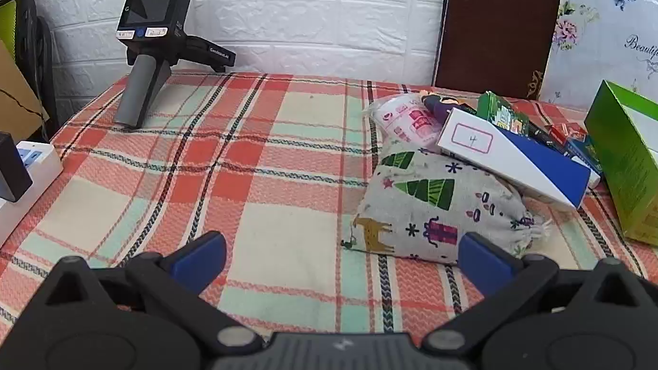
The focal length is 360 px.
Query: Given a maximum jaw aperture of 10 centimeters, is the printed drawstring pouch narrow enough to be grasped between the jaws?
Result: yes
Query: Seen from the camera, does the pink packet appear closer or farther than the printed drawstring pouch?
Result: farther
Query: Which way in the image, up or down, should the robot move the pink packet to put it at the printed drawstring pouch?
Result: down
